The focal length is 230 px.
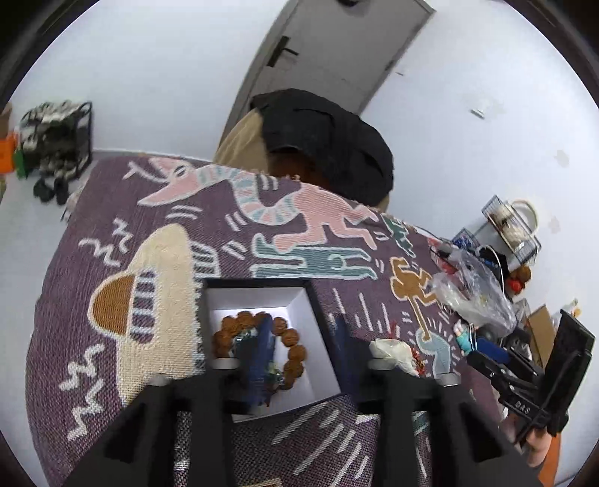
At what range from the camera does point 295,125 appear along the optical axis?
0.489 metres

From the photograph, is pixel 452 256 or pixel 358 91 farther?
pixel 358 91

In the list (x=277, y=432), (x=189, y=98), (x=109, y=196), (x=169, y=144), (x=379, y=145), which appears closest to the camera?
(x=277, y=432)

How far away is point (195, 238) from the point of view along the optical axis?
263mm

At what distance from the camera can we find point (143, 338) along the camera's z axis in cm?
16.6

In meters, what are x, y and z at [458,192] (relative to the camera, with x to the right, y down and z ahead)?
(0.745, -0.324, 0.876)

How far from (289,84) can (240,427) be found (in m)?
1.660

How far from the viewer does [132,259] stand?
203mm

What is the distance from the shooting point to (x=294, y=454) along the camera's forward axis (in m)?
0.159

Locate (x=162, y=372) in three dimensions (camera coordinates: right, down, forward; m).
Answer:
(-0.122, 0.097, 0.157)

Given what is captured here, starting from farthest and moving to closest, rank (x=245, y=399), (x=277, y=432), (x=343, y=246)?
(x=343, y=246) > (x=277, y=432) > (x=245, y=399)

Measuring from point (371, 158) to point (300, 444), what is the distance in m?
0.682

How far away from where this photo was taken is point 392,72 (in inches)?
45.78

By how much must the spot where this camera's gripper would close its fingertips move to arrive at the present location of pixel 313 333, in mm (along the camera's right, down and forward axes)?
(12, 36, 86)

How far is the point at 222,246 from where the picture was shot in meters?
0.277

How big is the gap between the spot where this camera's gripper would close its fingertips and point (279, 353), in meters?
0.109

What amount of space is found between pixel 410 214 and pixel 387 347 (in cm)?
104.3

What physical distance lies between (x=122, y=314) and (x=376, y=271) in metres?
0.384

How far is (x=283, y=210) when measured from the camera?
1.247 ft

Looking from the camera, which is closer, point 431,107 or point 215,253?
point 215,253

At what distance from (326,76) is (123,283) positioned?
1648 millimetres

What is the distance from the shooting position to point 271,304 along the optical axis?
0.801 ft

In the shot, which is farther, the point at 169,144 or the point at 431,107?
the point at 169,144

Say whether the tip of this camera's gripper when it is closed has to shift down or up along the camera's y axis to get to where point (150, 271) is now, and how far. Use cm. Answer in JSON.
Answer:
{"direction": "up", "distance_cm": 2.3}

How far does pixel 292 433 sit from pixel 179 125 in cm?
169.1

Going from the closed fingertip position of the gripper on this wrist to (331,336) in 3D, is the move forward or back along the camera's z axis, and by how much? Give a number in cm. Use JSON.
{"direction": "forward", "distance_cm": 6.5}

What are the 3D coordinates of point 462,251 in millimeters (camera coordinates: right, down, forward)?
(413, -23, 489)
